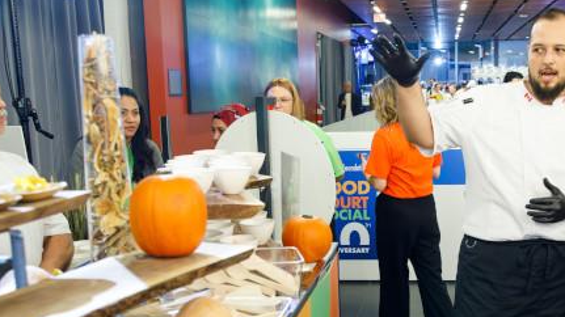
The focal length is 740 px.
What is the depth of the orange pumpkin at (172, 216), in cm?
139.7
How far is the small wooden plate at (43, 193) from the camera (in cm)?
119.4
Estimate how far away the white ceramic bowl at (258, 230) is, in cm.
224.0
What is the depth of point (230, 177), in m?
1.961
